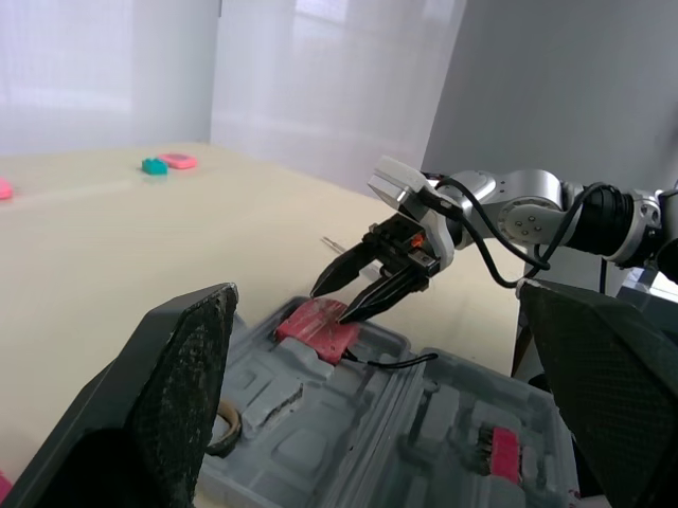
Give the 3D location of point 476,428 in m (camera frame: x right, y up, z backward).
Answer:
(0.093, -0.120, -0.286)

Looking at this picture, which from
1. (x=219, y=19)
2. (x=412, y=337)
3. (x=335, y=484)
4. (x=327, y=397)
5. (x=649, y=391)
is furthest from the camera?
(x=219, y=19)

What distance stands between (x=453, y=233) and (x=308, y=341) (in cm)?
15.3

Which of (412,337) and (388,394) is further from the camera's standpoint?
(412,337)

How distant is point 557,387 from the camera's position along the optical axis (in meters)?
0.087

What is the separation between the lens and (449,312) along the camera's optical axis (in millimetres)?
434

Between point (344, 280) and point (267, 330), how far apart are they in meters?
0.083

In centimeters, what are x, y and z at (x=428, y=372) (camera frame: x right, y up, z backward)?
(7.0, -9.4, -33.3)

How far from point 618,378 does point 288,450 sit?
0.216 metres

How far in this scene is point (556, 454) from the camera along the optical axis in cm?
26.7

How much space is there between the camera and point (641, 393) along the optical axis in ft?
0.204

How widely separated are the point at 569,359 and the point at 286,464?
0.650ft

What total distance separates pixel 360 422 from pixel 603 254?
0.257m

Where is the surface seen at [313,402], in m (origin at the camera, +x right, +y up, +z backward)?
(-0.019, -0.102, -0.286)

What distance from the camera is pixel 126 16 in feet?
2.880

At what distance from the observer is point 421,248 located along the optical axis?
1.162 feet

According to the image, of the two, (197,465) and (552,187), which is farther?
(552,187)

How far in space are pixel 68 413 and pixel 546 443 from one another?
0.997ft

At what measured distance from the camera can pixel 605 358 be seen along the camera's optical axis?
0.070 meters

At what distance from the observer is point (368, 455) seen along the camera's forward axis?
0.799 ft

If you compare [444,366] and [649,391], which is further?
[444,366]

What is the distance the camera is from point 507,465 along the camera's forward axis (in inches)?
9.97

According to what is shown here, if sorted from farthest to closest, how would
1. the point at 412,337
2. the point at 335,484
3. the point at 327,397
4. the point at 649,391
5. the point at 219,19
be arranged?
1. the point at 219,19
2. the point at 412,337
3. the point at 327,397
4. the point at 335,484
5. the point at 649,391
